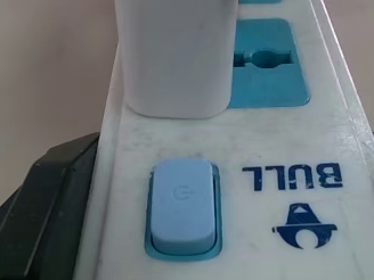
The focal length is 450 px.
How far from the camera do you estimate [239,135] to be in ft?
0.30

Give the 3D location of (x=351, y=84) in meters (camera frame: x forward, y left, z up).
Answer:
(0.104, -0.038, 0.013)

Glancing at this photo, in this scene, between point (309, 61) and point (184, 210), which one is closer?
point (184, 210)

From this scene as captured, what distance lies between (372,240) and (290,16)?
6.9 centimetres

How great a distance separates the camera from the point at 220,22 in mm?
81

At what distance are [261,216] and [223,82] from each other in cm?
2.9

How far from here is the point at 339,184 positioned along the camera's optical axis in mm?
83

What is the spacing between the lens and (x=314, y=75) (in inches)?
4.16

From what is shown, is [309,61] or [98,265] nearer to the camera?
[98,265]

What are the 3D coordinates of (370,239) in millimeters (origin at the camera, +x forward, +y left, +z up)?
(76, -30, -17)

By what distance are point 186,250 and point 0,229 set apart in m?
0.03

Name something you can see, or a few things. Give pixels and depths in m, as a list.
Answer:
- long white power strip (279, 184): 0.084 m

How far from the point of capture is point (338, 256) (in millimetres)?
74

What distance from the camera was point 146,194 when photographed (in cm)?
8.4

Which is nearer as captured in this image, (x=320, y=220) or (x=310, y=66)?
(x=320, y=220)

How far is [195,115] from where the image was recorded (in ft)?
0.31

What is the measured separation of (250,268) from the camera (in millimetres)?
73
